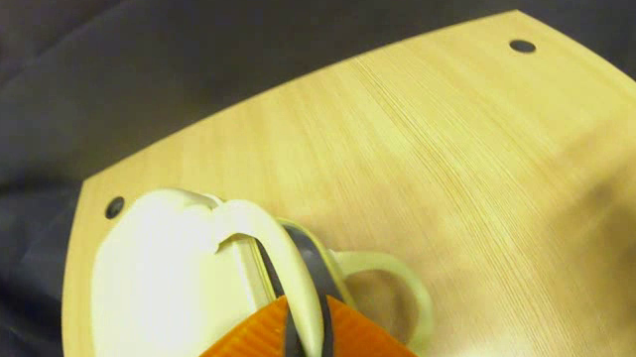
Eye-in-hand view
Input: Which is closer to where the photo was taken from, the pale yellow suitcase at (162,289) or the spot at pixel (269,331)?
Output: The spot at pixel (269,331), I think.
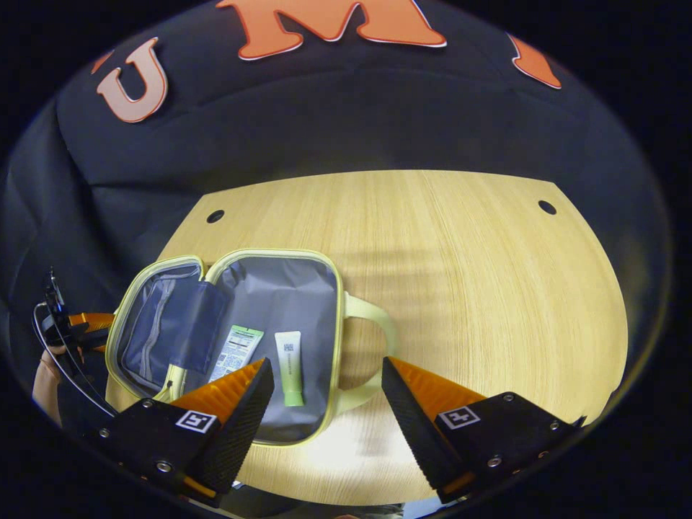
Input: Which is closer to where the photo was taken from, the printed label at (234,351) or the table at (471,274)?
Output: The printed label, I think.
